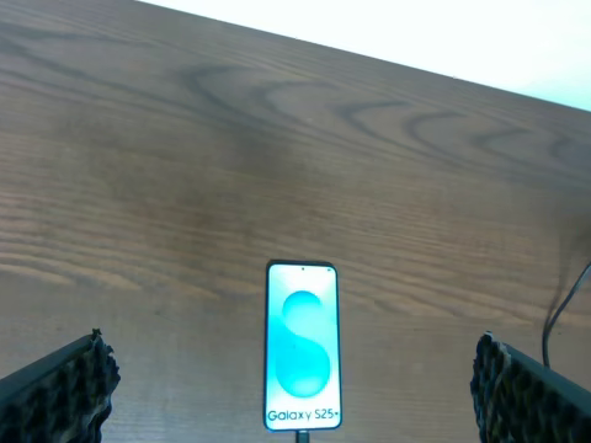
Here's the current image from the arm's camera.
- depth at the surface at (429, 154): 53cm.
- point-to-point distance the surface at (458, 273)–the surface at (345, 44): 34cm.
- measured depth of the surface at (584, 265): 53cm.
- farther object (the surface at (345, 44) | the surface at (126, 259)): The surface at (345, 44).
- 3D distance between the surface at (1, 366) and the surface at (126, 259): 13cm.
